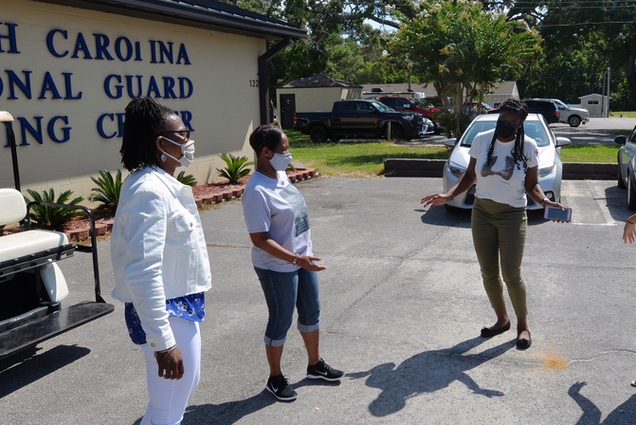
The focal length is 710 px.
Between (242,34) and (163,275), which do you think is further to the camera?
(242,34)

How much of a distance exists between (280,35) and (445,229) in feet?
24.4

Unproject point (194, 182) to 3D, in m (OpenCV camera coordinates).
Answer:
(-2.20, -0.53, 12.63)

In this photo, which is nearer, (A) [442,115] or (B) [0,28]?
(B) [0,28]

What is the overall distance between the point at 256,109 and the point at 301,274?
11.7 meters

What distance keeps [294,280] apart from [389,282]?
3075 millimetres

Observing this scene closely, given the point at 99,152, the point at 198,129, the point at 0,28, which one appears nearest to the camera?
the point at 0,28

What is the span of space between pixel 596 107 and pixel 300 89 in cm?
3144

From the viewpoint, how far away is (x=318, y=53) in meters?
40.9

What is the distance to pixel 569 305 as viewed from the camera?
20.8 ft

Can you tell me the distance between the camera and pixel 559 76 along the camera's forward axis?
6939cm

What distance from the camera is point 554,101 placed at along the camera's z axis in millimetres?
39060

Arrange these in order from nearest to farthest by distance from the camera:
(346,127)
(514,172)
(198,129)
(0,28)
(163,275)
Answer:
(163,275)
(514,172)
(0,28)
(198,129)
(346,127)

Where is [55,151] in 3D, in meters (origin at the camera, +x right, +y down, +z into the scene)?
(-3.93, -0.91, 10.57)

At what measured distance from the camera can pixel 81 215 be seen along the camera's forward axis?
10.1 metres

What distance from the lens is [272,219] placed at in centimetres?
416

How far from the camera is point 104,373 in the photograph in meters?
4.93

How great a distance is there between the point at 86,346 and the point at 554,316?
3.87m

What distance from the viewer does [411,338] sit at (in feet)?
18.4

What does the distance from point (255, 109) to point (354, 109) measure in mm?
11395

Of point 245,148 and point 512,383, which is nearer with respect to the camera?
point 512,383

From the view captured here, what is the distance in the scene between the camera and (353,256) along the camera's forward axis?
8.39 meters

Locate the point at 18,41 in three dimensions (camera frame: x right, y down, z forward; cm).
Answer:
(-421, -240, 997)
